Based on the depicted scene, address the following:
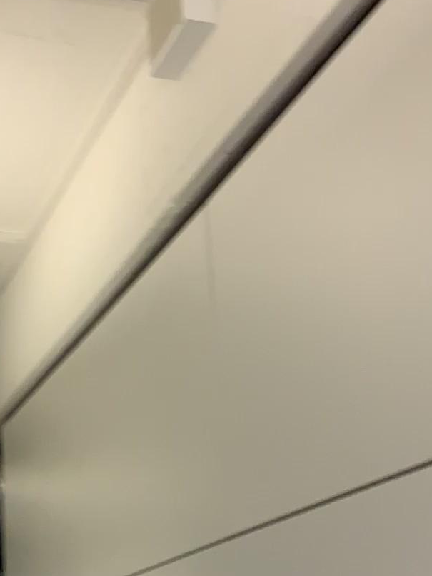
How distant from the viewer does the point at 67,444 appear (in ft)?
12.8

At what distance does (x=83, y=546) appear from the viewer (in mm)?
3675

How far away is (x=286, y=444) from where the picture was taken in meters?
2.37

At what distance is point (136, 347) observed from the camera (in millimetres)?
3298

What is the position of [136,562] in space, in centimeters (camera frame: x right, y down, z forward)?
(-22, 78, 319)

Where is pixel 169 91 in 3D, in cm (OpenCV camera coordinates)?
(-13, -53, 315)

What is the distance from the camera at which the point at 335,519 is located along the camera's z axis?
85.0 inches

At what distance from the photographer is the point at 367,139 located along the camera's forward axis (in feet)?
7.14

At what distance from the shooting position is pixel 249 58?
2659 mm

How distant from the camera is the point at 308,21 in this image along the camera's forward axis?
7.80 feet

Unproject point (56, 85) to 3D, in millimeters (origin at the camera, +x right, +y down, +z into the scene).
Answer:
(-467, -589, 3384)

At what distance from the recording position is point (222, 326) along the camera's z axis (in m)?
2.74
